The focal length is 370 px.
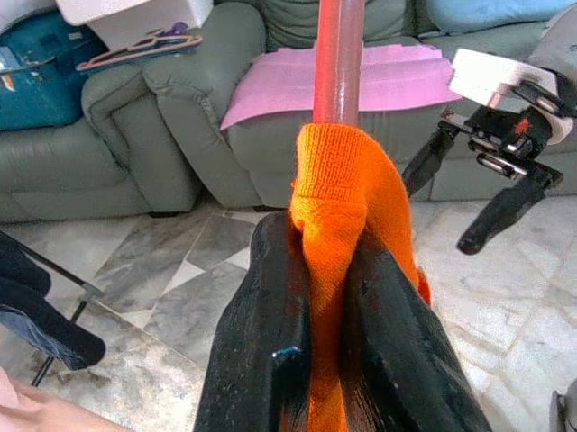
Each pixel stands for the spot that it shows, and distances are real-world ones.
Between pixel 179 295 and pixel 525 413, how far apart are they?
2.961 ft

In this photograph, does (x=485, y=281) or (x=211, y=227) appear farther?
(x=211, y=227)

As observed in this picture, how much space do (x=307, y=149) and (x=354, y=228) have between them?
1.8cm

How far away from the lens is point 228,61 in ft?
3.36

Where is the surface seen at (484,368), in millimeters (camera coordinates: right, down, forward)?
(438, 347, 811)

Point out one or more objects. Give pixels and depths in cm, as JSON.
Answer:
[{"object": "bar", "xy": [338, 64], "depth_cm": 7.6}, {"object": "orange cloth", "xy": [333, 207], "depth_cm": 6.9}]

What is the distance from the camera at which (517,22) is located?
1.03m

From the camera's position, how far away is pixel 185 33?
105.2 cm

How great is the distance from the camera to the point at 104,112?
103.2cm

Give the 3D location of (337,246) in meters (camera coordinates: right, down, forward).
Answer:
(0.009, 0.006, 0.069)

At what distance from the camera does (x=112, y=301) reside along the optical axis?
3.673 feet

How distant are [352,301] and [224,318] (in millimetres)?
23

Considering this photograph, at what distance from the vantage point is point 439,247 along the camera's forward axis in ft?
3.46

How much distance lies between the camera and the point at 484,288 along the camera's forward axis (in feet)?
3.09

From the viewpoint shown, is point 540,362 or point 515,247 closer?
point 540,362

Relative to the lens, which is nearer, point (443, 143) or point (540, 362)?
point (443, 143)

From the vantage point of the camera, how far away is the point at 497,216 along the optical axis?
234mm
